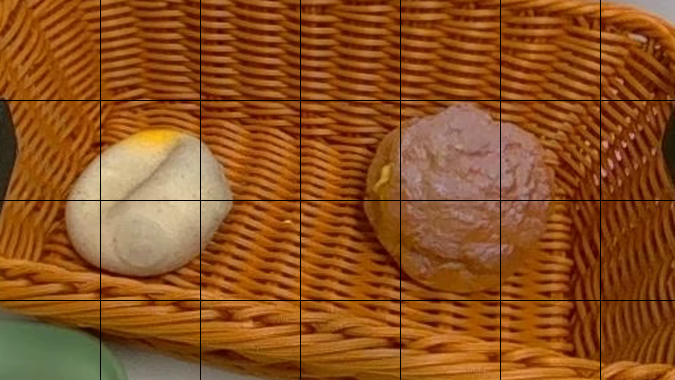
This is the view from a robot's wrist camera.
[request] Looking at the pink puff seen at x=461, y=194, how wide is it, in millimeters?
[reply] 71 mm
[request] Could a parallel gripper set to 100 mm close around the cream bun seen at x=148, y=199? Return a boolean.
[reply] True
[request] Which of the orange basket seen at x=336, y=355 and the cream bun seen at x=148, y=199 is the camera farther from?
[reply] The cream bun
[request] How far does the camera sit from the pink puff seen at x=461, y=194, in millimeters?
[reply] 325 mm
